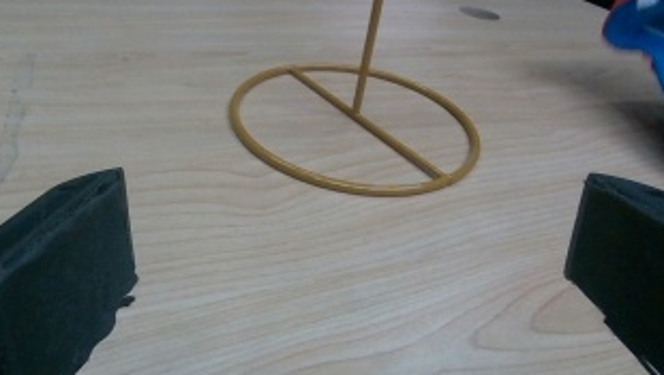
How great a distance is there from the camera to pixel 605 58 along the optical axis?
0.495 metres

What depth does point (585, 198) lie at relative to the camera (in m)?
0.092

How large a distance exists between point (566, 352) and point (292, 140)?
0.170 metres

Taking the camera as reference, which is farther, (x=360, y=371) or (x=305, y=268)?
(x=305, y=268)

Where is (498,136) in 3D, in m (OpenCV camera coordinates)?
(0.111, -0.035, 0.318)

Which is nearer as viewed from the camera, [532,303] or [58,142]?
[532,303]

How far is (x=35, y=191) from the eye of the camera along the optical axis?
207mm

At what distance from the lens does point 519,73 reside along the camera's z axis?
420 millimetres

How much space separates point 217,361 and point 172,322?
23 millimetres

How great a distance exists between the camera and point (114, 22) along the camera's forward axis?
1.253ft

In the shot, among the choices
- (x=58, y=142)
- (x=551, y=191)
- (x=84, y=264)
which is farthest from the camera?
(x=551, y=191)

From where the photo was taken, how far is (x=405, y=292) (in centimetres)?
19.5

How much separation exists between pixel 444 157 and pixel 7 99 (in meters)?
0.264

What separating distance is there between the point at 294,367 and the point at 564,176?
21.2cm

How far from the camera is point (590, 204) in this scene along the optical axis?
91 millimetres

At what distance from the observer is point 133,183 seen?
0.222m

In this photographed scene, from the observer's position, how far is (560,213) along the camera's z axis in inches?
10.16

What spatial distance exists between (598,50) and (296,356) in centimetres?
50.9

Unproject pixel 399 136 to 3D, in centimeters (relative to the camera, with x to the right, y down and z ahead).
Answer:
(4.2, -3.3, 29.7)

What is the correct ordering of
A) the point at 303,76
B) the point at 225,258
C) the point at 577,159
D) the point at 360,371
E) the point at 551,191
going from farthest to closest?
the point at 303,76
the point at 577,159
the point at 551,191
the point at 225,258
the point at 360,371

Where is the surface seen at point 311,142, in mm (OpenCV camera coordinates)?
(-12, -27, 275)

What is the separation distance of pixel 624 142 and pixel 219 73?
0.294 metres
